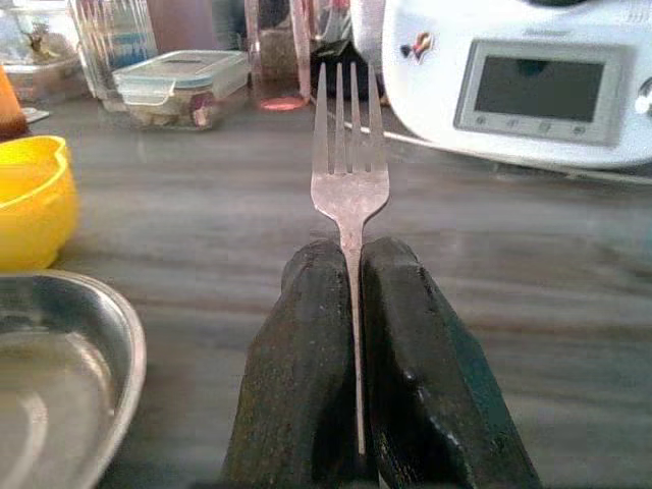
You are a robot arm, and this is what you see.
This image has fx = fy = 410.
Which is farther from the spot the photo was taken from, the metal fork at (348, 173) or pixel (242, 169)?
Pixel (242, 169) sits farther back.
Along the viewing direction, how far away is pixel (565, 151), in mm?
Estimated at 317 mm.
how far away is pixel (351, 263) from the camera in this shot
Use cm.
About 9.5 cm from the camera.
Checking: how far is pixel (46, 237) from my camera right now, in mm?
225 mm.
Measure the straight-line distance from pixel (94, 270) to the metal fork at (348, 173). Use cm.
I'd say 18.9 cm.
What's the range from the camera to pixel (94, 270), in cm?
It's 24.2 cm away.
